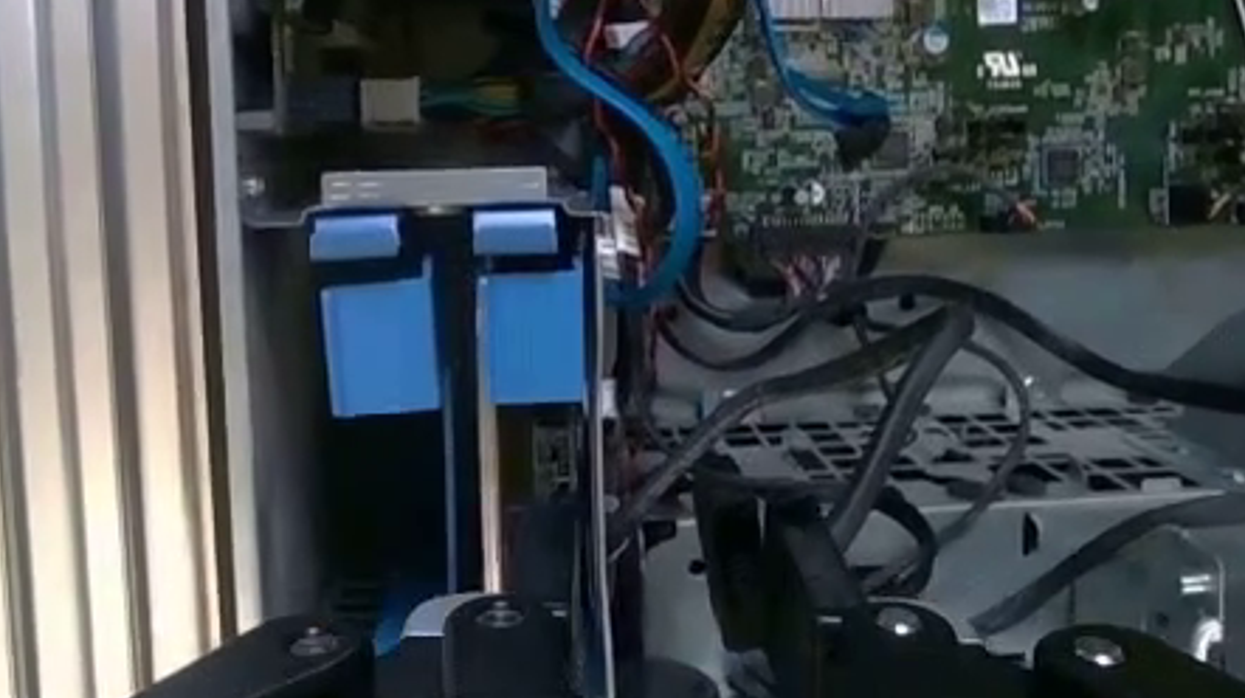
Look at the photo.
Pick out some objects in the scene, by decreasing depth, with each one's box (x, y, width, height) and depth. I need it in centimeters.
- black cable: [679, 253, 129, 82]; 35.9 cm
- black cable: [865, 343, 169, 251]; 28.6 cm

